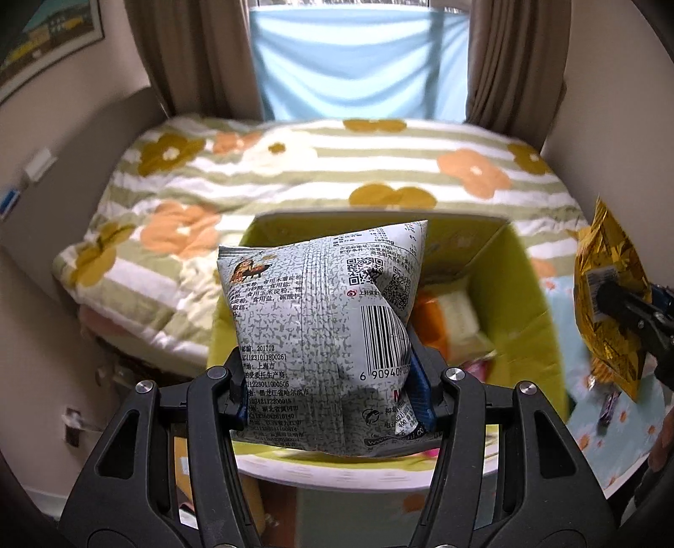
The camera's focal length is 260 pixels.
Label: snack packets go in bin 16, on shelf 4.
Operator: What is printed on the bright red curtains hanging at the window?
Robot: The curtains at the sides of the window are brownish, not bright red, and they look plain.
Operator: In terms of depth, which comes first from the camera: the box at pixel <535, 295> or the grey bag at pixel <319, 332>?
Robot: The grey bag.
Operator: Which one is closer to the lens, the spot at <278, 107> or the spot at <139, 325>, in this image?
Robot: The spot at <139, 325>.
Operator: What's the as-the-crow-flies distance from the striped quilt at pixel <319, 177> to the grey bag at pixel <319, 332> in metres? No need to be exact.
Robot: 0.80 m.
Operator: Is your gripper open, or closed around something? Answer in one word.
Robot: Closed
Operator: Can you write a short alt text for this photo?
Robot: A robot gripper holds a printed packet above a yellow-green box, with a flowered, striped bed behind it.
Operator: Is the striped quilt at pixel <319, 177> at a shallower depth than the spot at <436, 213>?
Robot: No.
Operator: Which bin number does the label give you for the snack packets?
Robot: The label says the snack packets go in bin 16.
